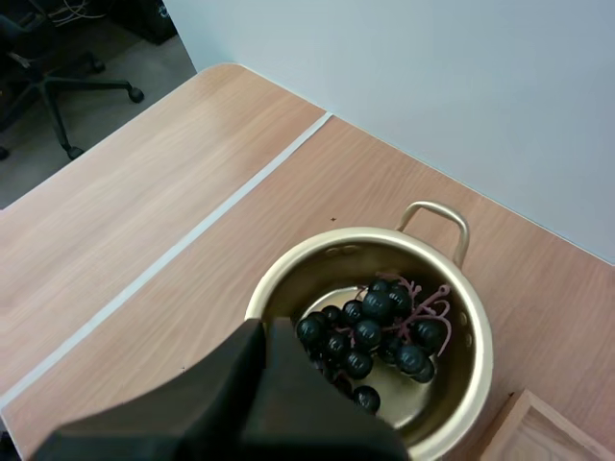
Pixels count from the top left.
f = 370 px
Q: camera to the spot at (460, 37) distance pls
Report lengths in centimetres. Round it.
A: 27 centimetres
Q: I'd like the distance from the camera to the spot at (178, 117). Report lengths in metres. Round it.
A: 0.49 metres
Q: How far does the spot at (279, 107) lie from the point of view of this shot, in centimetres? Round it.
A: 48 centimetres
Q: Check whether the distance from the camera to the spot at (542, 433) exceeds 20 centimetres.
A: Yes
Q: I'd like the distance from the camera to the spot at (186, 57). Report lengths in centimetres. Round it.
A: 183 centimetres
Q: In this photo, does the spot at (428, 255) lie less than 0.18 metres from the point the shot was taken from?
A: No
